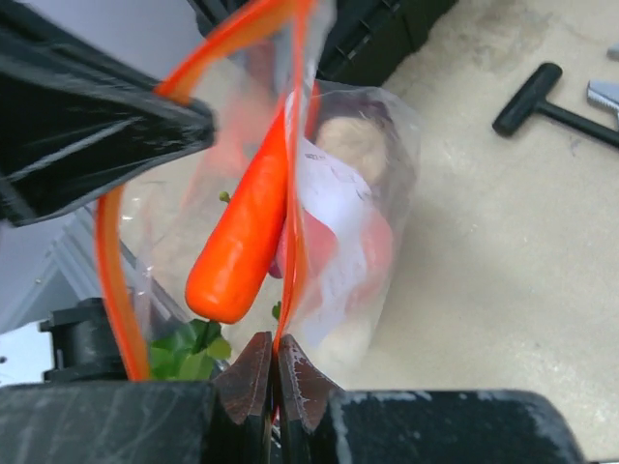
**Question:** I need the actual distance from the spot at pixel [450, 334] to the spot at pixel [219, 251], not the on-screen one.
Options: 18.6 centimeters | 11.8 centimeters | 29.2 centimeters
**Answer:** 29.2 centimeters

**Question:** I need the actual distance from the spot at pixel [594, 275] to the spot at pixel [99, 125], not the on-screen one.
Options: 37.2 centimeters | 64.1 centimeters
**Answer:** 37.2 centimeters

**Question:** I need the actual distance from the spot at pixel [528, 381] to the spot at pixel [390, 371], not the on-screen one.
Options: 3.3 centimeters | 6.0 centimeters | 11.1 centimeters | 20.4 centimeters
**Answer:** 11.1 centimeters

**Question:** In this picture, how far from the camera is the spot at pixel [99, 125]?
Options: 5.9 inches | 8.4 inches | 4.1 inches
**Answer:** 5.9 inches

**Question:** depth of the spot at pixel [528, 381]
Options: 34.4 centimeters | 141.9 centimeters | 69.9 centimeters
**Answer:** 34.4 centimeters

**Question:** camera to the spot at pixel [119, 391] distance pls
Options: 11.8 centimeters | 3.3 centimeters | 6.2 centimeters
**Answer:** 3.3 centimeters

